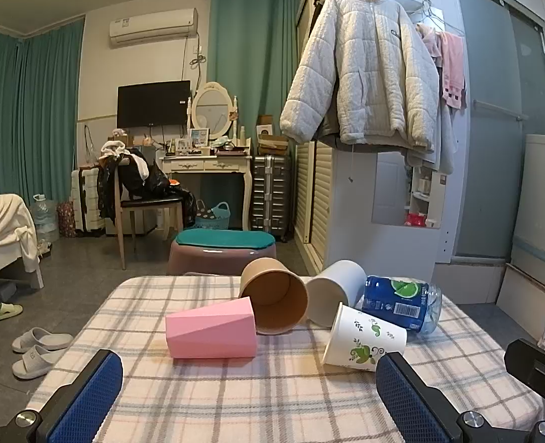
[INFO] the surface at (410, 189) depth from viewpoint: 1.5 m
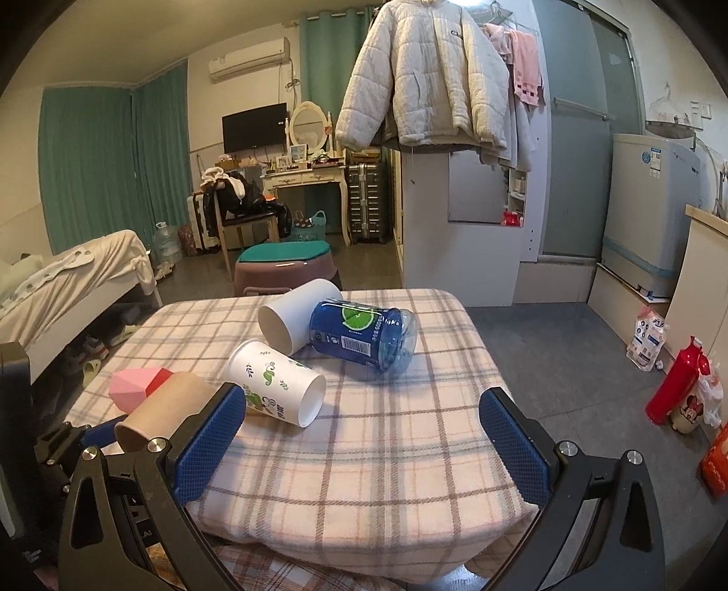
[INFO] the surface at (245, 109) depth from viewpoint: 2.2 m
